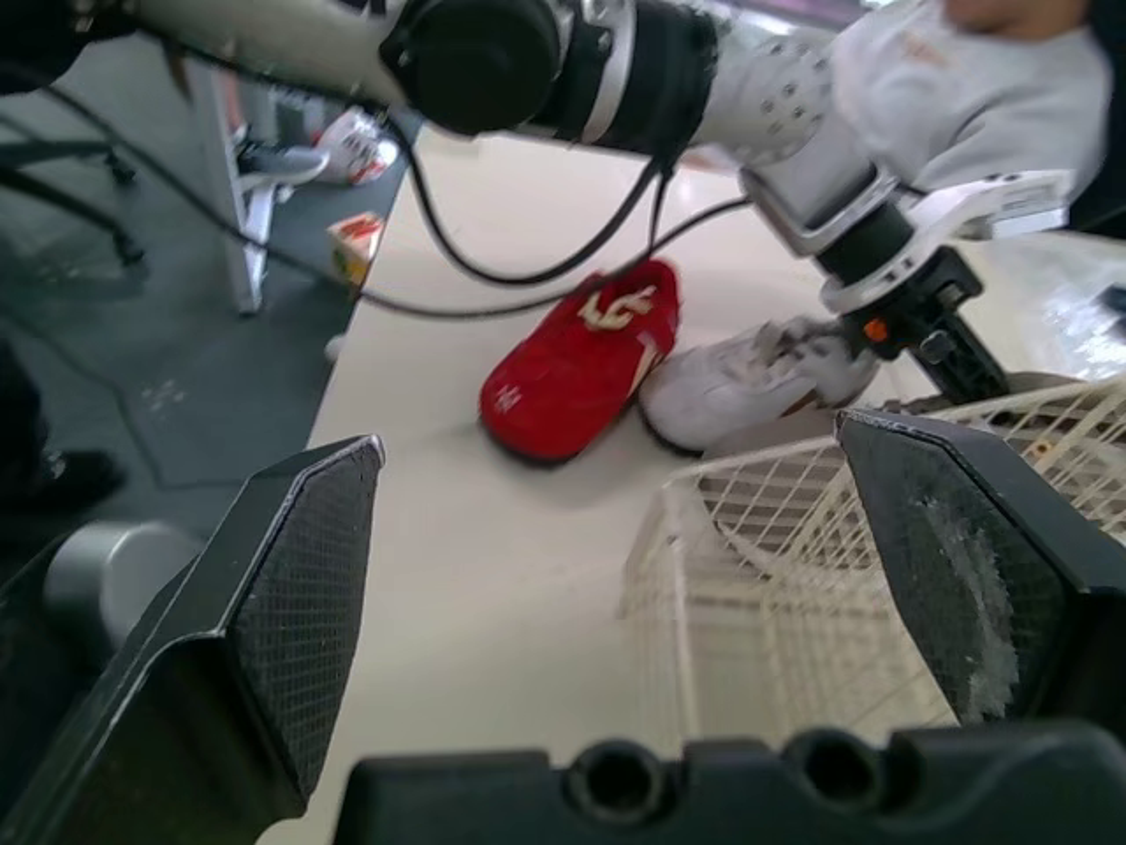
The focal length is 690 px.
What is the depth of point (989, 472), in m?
0.07
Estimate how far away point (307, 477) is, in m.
0.08
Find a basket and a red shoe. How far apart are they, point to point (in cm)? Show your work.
Basket: pixel (767, 632), depth ≈ 34.9 cm
Red shoe: pixel (572, 377), depth ≈ 37.3 cm
Offset across the image ≈ 16.5 cm
Depth offset = 37.3 - 34.9 = 2.4 cm
Straight-line distance = √(offset across the image² + depth offset²) = √(16.5² + 2.4²) = 16.7 cm
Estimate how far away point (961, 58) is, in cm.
78.5
